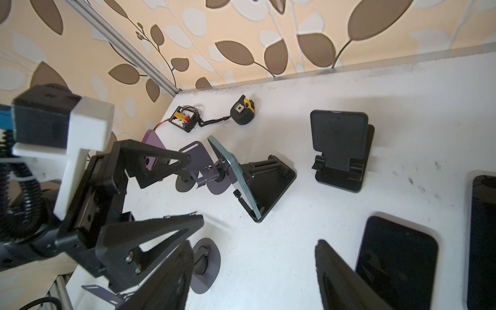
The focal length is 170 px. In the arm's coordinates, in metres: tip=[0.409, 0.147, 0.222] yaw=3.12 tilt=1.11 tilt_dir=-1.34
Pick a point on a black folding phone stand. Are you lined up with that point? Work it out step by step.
Black folding phone stand: at (341, 130)
Where the gripper would land if it went straight down: (318, 263)
Offset right in the image ≈ 0.073 m
Offset up in the image ≈ 0.133 m
Image right, in the arm's axes = (cos(yaw), sin(yaw)) = (cos(3.12), sin(3.12)) = (-1.000, 0.022)
Image up, in the arm's axes = (-sin(yaw), cos(yaw)) = (-0.022, -1.000)
Move = offset right × image right + offset up × image up = 0.073 × (-1.000, 0.022) + 0.133 × (-0.022, -1.000) = (-0.076, -0.131) m
Target = tip + move = (0.409, 0.147) + (-0.076, -0.131) = (0.333, 0.016) m
Distance to move = √((-0.076)² + (-0.131)²) = 0.151 m
Lined up (within 0.02 m)? 0.151 ≥ 0.02, so no
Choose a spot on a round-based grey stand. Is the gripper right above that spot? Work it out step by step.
Round-based grey stand: at (207, 254)
Where the gripper would land if it went straight down: (318, 263)
Offset right in the image ≈ -0.206 m
Offset up in the image ≈ 0.019 m
Image right, in the arm's axes = (cos(yaw), sin(yaw)) = (cos(3.12), sin(3.12)) = (-1.000, 0.022)
Image up, in the arm's axes = (-sin(yaw), cos(yaw)) = (-0.022, -1.000)
Move = offset right × image right + offset up × image up = -0.206 × (-1.000, 0.022) + 0.019 × (-0.022, -1.000) = (0.206, -0.024) m
Target = tip + move = (0.409, 0.147) + (0.206, -0.024) = (0.615, 0.123) m
Distance to move = √(0.206² + (-0.024)²) = 0.207 m
Lined up (within 0.02 m)? 0.207 ≥ 0.02, so no
